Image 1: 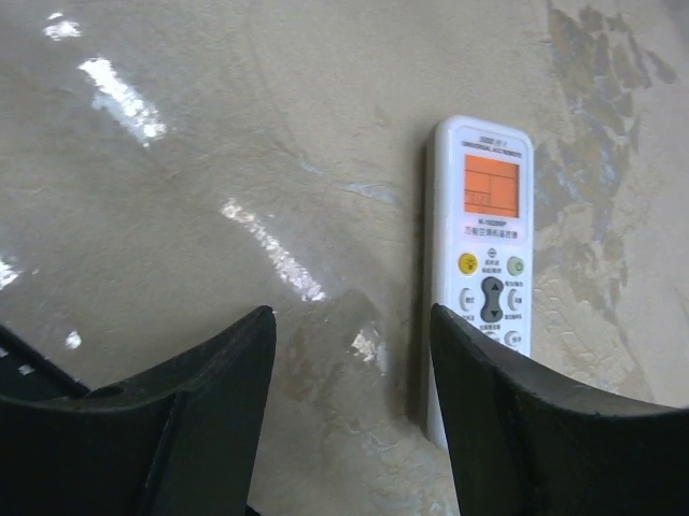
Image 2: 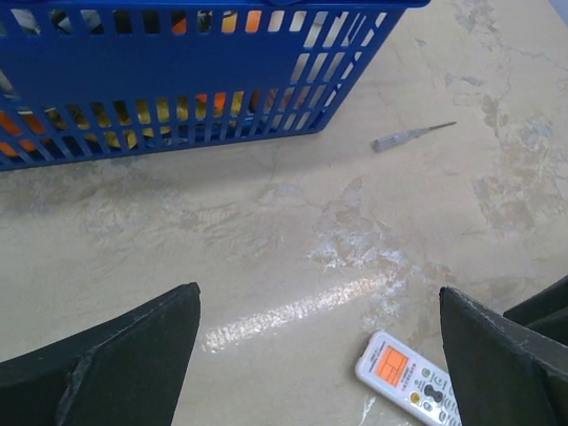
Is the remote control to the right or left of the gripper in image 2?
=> right
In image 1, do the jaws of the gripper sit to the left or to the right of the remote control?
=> left
